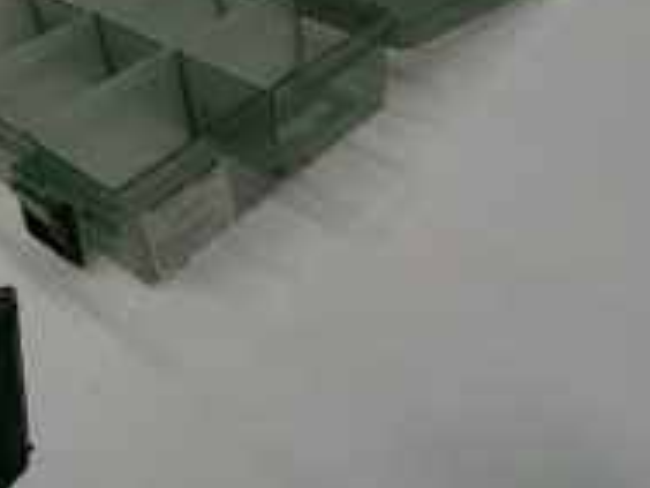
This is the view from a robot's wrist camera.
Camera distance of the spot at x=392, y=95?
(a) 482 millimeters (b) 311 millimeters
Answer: b
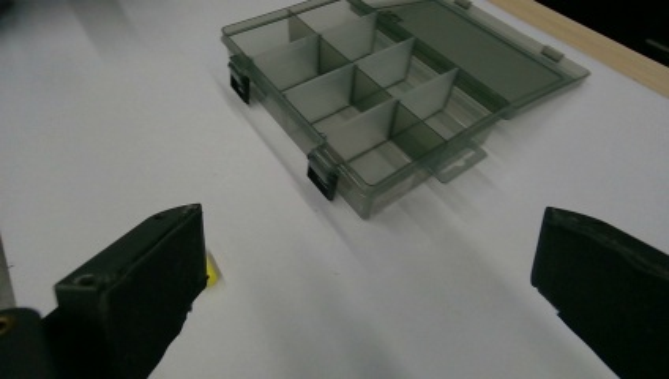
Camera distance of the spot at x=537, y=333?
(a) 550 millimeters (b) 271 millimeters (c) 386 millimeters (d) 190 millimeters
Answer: d
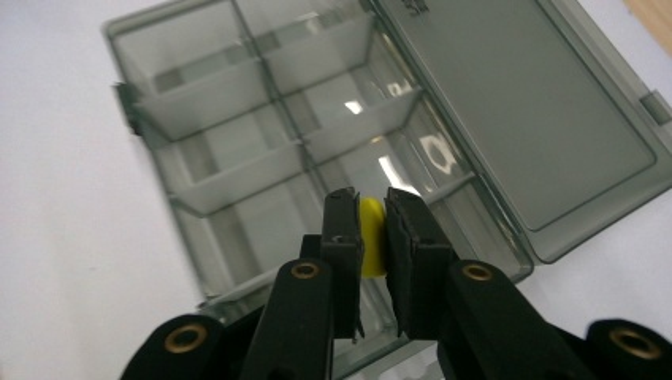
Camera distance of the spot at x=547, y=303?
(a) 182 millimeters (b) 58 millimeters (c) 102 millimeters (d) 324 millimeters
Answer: a
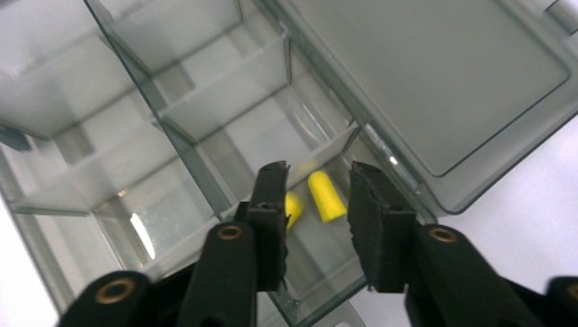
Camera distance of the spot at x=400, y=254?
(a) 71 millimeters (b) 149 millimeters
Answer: a
